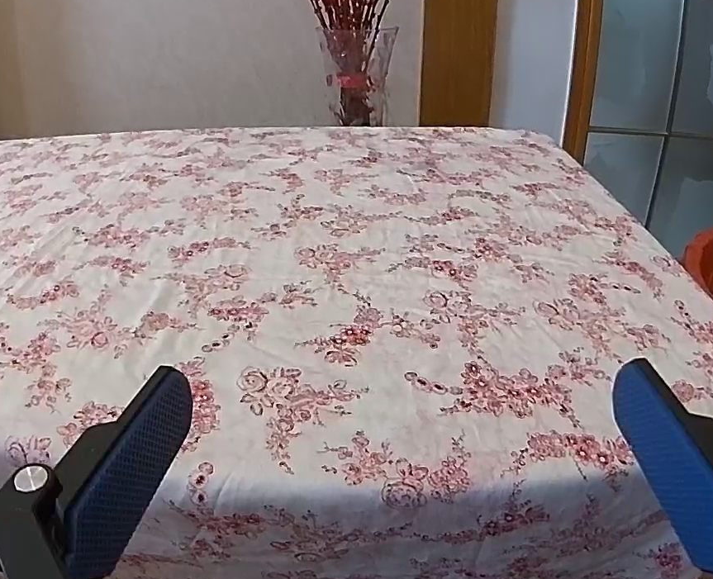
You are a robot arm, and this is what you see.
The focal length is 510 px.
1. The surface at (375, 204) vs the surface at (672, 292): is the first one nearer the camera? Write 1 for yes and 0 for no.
0
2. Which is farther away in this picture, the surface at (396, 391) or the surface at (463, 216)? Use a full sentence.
As for the surface at (396, 391) and the surface at (463, 216), the farther away is the surface at (463, 216).
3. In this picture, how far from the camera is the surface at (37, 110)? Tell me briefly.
The surface at (37, 110) lies at roughly 108.6cm from the camera.
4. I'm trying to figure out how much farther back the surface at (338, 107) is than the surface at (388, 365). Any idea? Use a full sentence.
The camera's distance to the surface at (338, 107) is greater than its distance to the surface at (388, 365) by 50.6cm.
